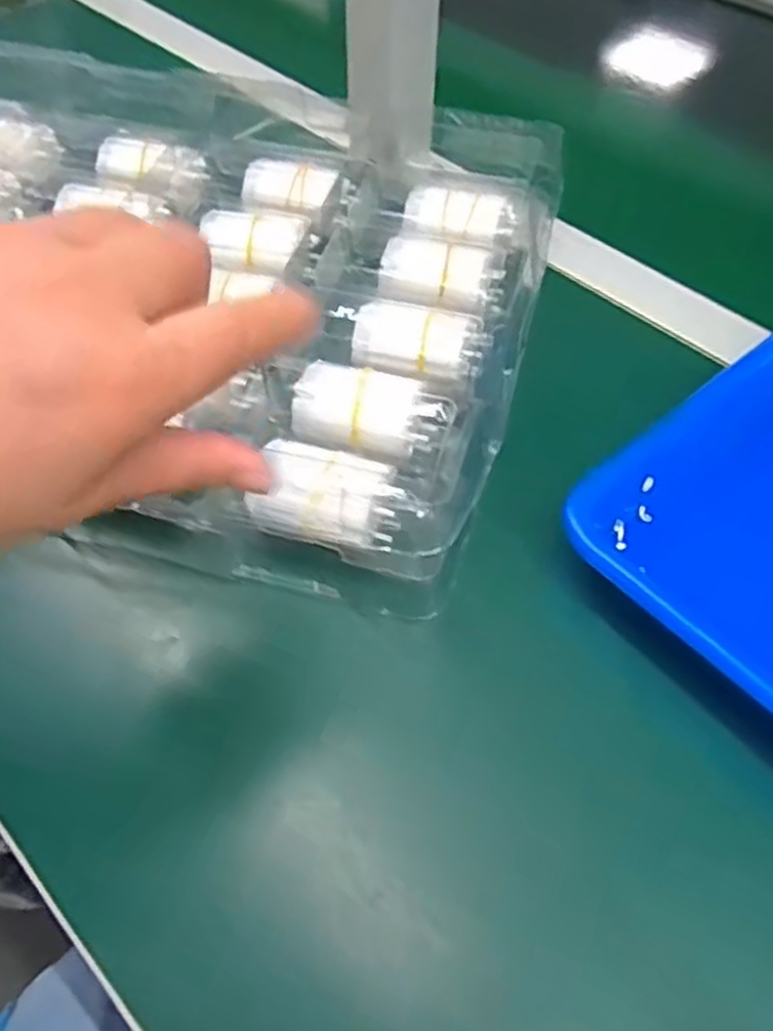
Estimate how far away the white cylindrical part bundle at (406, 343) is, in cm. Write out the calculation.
Edges: (329, 323), (483, 355)
Actual size ~ 7.7 cm
Size in pixels = sqrt((483 - 329)**2 + (355 - 323)**2) = 157 px
Focal length ~ 800 px
Distance from the camera = focal length * actual size / size in pixels = 800 * 7.7 / 157 = 39.2 cm
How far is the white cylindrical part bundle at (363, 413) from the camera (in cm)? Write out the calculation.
Edges: (292, 392), (449, 431)
Actual size ~ 7.5 cm
Size in pixels = sqrt((449 - 292)**2 + (431 - 392)**2) = 162 px
Distance from the camera = focal length * actual size / size in pixels = 800 * 7.5 / 162 = 37.0 cm
